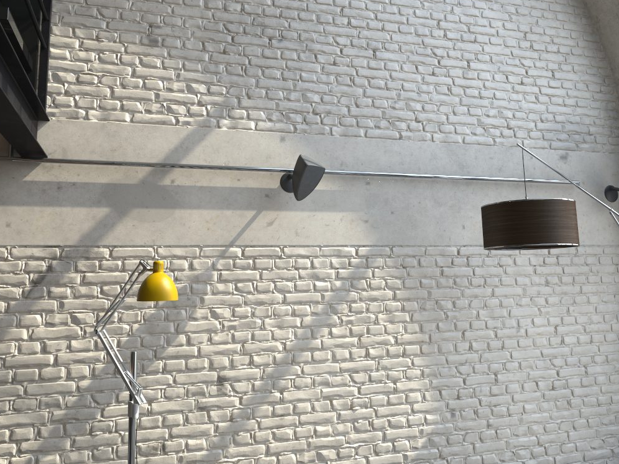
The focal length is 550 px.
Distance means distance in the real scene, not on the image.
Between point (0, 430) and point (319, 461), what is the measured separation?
6.21 feet

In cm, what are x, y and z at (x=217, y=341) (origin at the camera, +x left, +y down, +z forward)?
(58, 69, 353)

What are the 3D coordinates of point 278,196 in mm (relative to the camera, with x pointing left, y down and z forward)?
(213, -242, 3728)

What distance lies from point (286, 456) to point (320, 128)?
2187 millimetres

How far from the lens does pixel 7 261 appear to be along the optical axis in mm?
3204

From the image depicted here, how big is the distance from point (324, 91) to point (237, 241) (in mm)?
1257

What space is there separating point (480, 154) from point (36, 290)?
127 inches

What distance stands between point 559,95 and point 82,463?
4397mm

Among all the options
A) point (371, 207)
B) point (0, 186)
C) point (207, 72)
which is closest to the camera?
point (0, 186)

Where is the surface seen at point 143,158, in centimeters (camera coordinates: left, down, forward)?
(106, -47, 348)

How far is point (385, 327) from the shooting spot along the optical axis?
389cm

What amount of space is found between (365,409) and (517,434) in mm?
1218

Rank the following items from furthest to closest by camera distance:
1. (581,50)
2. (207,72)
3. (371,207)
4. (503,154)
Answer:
(581,50), (503,154), (371,207), (207,72)

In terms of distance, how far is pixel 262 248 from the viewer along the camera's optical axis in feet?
12.0

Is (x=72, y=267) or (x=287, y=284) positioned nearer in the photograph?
(x=72, y=267)

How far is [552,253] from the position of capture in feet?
14.3

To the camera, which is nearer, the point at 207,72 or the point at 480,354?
the point at 207,72

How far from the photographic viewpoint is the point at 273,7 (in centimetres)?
385

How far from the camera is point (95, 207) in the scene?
3.37 metres

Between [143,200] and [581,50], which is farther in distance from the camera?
[581,50]

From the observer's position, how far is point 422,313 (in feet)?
13.1

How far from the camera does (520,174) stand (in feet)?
14.3

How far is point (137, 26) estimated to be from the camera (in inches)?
139
